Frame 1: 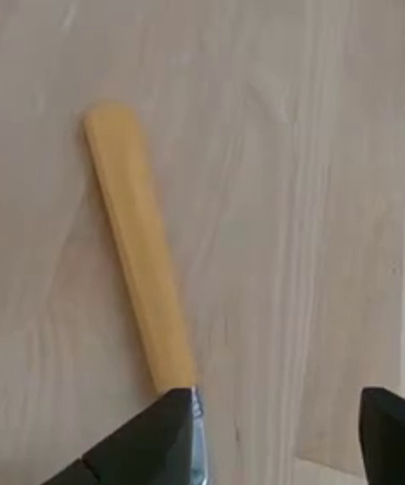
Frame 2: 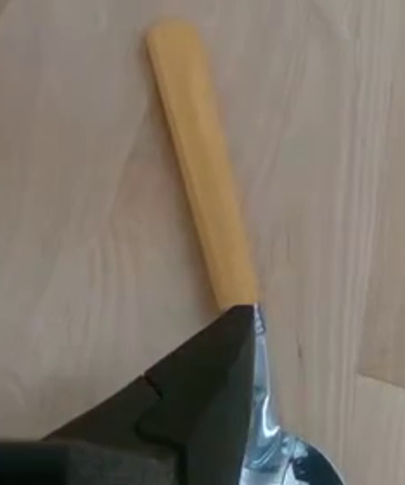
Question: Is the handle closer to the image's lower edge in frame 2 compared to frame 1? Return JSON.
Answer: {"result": "no"}

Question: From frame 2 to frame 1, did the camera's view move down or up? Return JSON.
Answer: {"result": "up"}

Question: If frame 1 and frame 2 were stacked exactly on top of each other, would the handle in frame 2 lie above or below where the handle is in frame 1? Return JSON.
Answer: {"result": "above"}

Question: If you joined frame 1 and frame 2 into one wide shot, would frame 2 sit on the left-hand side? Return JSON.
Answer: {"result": "yes"}

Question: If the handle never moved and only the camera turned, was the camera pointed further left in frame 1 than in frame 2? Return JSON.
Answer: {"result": "no"}

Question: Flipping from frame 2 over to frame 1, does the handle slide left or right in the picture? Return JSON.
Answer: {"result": "left"}

